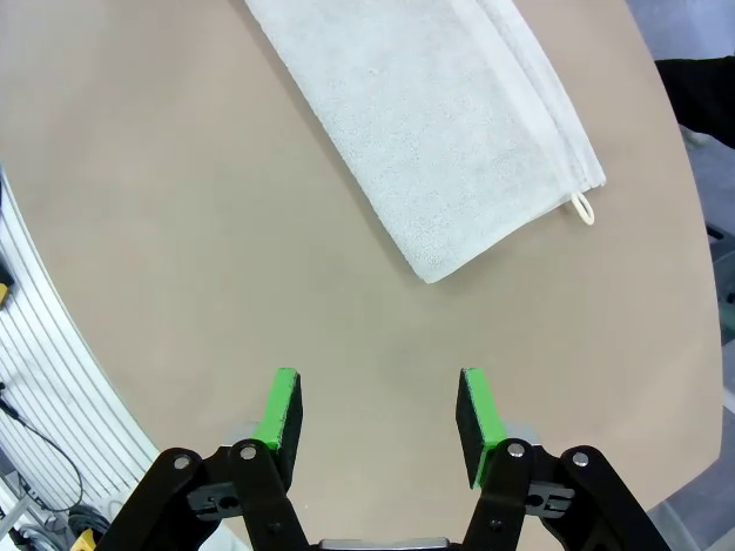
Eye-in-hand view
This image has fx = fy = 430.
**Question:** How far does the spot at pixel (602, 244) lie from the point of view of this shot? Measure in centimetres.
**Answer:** 33.3 cm

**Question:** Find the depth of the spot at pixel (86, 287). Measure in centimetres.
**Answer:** 33.6 cm

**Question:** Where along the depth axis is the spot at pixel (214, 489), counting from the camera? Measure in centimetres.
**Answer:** 9.3 cm

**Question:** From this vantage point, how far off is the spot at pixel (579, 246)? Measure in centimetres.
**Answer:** 33.3 cm

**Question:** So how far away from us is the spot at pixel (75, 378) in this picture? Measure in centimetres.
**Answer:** 51.5 cm

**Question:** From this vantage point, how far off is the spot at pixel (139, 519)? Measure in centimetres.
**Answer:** 7.4 cm

